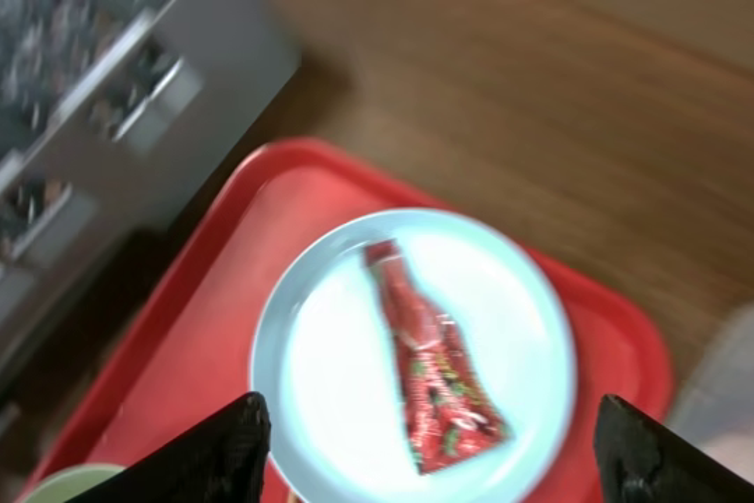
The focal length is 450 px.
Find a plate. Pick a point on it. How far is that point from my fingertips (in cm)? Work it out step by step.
Where the fingertips would meet: at (430, 416), depth ≈ 9.5 cm
Plate: at (321, 368), depth ≈ 27.7 cm
Forward = object depth - fingertip depth = 27.7 - 9.5 = 18.2 cm
Right of the fingertips ≈ -6.7 cm
Down from the fingertips ≈ 3.7 cm
Straight-line distance = sqrt(forward^2 + right^2 + down^2) = sqrt(18.2^2 + (-6.7)^2 + 3.7^2) = 19.7 cm
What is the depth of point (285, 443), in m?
0.264
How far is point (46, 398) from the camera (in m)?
0.291
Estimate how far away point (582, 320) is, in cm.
27.4
